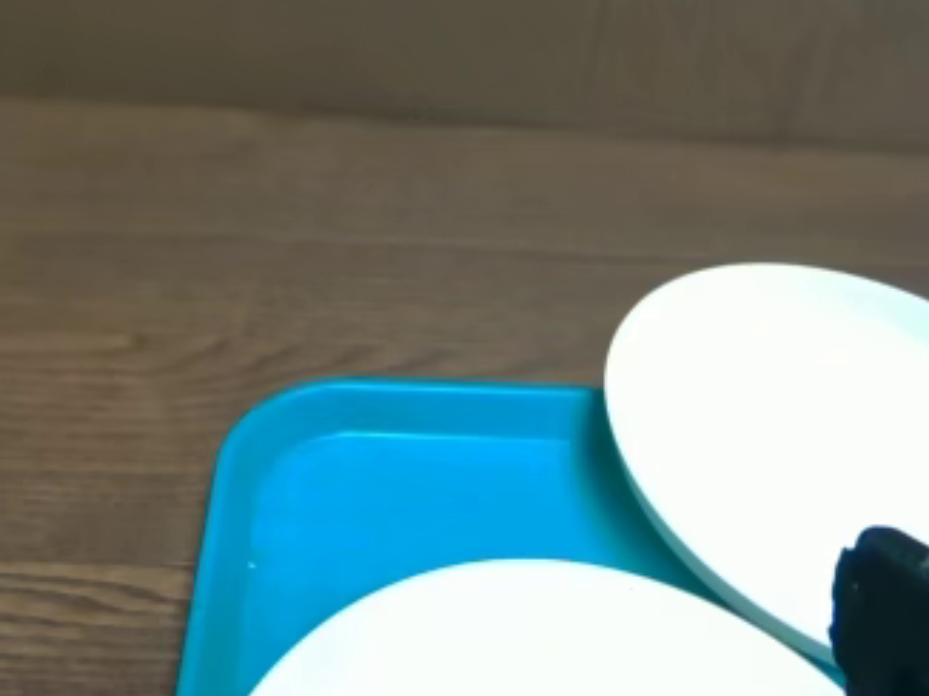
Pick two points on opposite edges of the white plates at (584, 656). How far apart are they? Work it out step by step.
True size ≈ 14.1 cm
Endpoints: (283, 656), (802, 656)
Size in pixels = 802 − 283 = 519 px
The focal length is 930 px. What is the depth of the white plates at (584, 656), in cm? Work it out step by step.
Distance from the camera = focal length × true size ÷ size in pixels = 930 × 14.1 ÷ 519 = 25.3 cm
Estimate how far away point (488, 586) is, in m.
0.270
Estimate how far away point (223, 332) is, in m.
0.401
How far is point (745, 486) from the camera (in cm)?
32.5
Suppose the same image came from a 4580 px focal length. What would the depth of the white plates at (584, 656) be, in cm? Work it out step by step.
Distance from the camera = focal length × true size ÷ size in pixels = 4580 × 14.1 ÷ 519 = 124.4 cm
